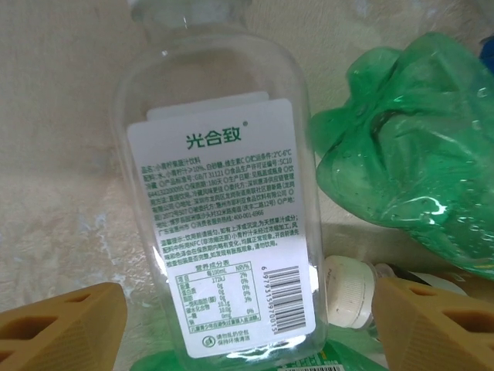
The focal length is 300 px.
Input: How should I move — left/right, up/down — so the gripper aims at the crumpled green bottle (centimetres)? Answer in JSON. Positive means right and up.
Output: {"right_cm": 4.5, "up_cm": 4.1}
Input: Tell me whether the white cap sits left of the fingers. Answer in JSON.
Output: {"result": false}
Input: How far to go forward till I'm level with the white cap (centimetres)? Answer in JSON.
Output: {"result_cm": 3.0}
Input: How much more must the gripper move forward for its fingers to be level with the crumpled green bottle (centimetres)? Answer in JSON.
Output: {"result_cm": 1.3}
